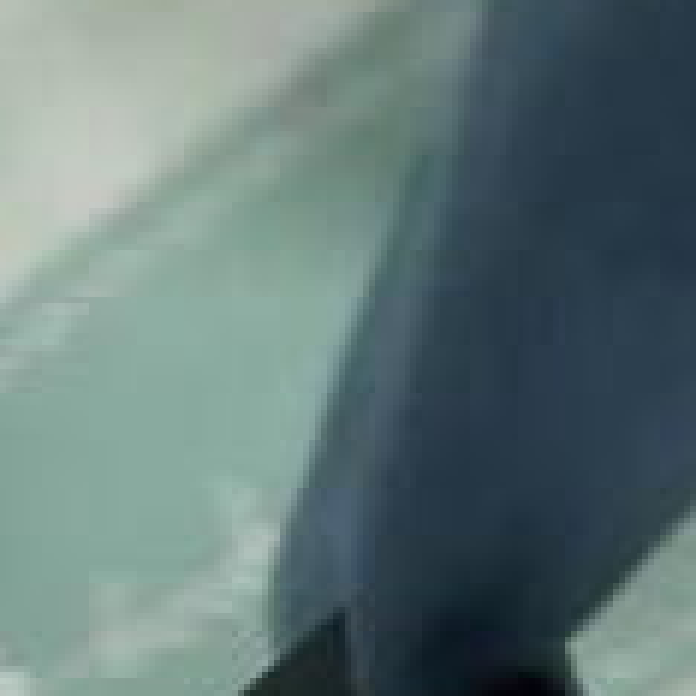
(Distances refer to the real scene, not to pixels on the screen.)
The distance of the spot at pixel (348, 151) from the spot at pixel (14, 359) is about 16 cm.
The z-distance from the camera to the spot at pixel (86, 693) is 56 cm.
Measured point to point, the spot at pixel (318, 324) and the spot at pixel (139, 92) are 10 cm apart.
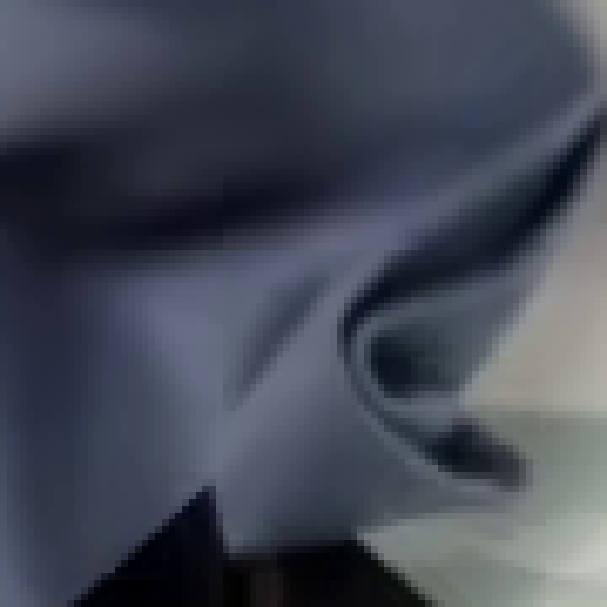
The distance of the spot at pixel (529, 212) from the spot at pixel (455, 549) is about 6 cm.
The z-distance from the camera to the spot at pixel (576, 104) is 18 cm.
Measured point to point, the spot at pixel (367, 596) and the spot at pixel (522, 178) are 6 cm apart.
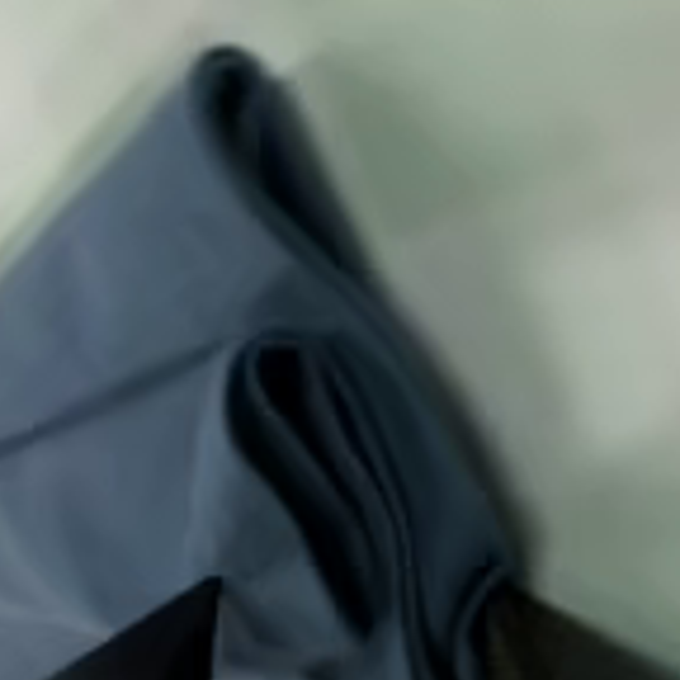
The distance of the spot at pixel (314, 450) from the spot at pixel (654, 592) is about 7 cm.
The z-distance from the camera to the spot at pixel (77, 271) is 23 cm.
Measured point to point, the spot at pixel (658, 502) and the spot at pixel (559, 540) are 2 cm apart.
